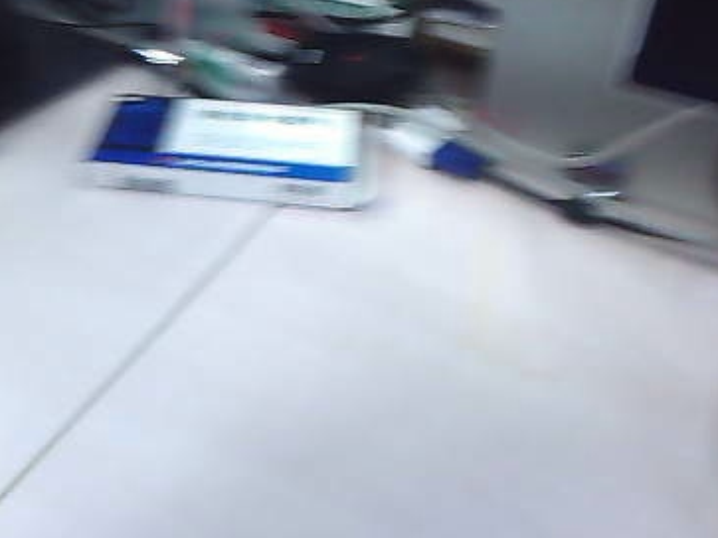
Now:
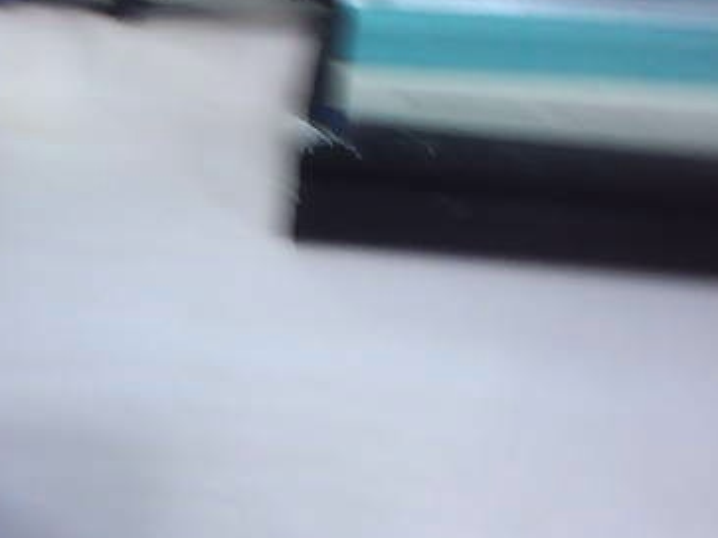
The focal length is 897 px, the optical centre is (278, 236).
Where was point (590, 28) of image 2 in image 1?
out of view
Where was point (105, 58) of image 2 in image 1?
[554, 268]
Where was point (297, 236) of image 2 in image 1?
out of view
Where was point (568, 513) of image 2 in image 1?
out of view
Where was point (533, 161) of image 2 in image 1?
out of view
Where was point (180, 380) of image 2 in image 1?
out of view
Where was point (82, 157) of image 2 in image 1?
[530, 396]
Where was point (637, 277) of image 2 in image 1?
out of view
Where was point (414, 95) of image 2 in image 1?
out of view
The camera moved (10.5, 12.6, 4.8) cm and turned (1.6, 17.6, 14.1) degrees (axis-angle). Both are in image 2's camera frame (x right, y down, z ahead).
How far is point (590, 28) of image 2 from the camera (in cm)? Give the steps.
Match in image 1: out of view, so can't triangulate
Depth ≈ 38.6 cm
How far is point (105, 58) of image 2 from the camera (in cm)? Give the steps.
Match in image 1: (554, 268)
Lens distortion: small
Corrected for the turn = (554, 268) rotated by (-1.6, -17.6, -14.1) degrees = (275, 259)
Shift in y = 259 - 58 = 201 px
Pixels from centre = 259 - 236 = 23 px
Depth = (focal length × move down - pixels from centre × move ahead) / shift = (897 × 12.6 - 23 × 4.8) / 201 = (11302.2 - 110.4) / 201 = 11191.8 / 201 = 55.7 cm
